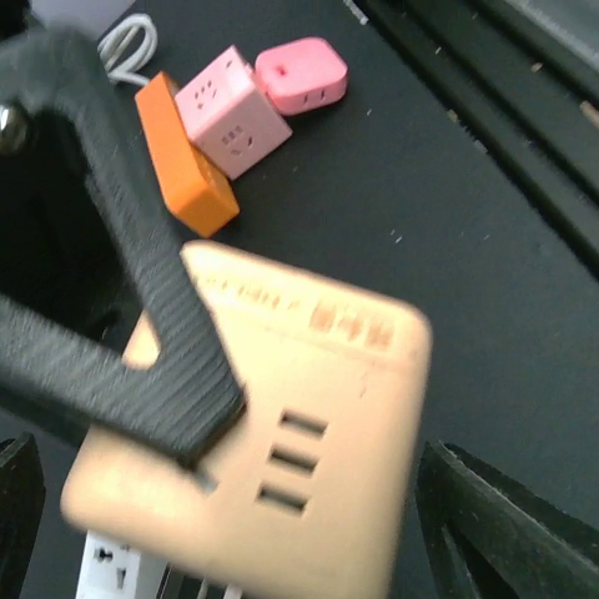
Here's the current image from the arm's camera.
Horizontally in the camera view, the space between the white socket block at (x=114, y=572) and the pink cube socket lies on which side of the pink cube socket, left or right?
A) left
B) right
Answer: A
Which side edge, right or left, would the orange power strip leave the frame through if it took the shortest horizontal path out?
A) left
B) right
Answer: A
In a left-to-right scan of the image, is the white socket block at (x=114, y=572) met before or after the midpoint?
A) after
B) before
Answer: B
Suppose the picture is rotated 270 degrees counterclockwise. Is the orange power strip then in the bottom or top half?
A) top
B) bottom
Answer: A
